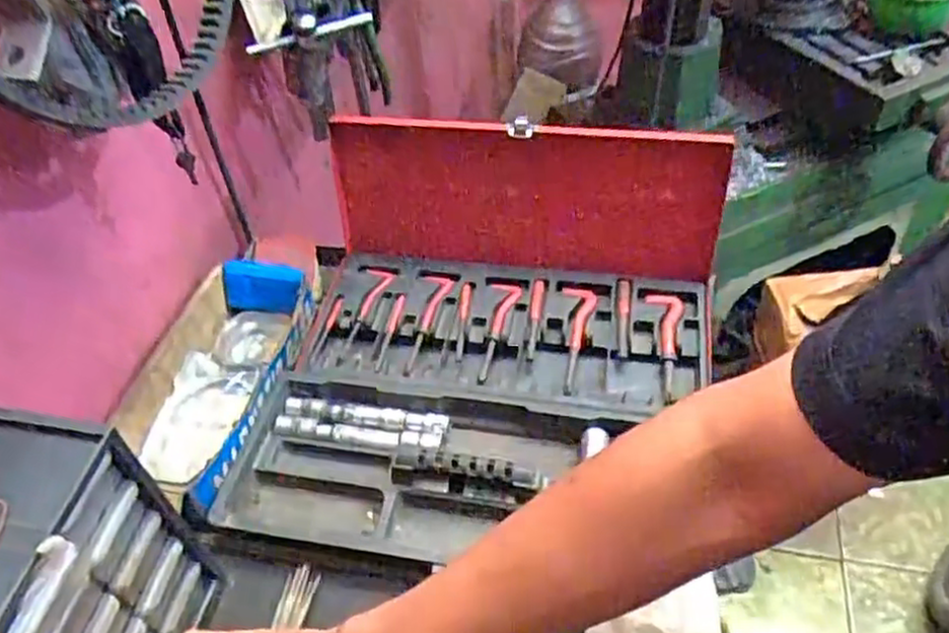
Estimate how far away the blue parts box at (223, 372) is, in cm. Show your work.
Edge pixels: (288, 265), (184, 497)
True span ≈ 23.5 cm
Span in pixels = sqrt((288 - 184)^2 + (497 - 265)^2) = 254 px
Focal length ≈ 740 px
Depth = focal length * true span / span in pixels = 740 * 23.5 / 254 = 68.5 cm
